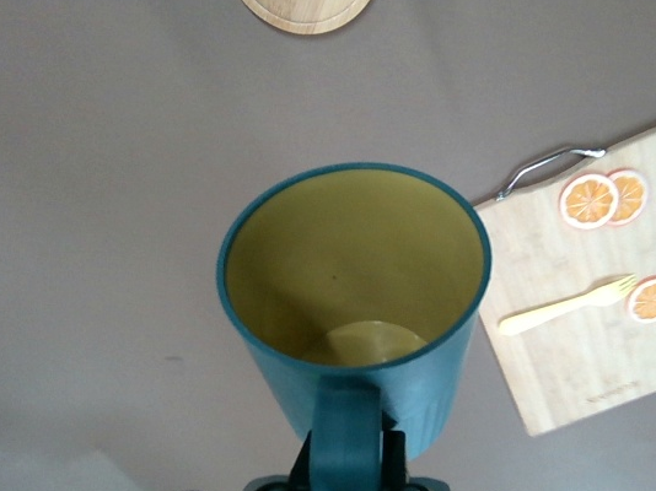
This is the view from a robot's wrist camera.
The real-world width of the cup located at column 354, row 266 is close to 69 mm.
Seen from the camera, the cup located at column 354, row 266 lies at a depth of 196 mm.
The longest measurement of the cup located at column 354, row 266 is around 106 mm.
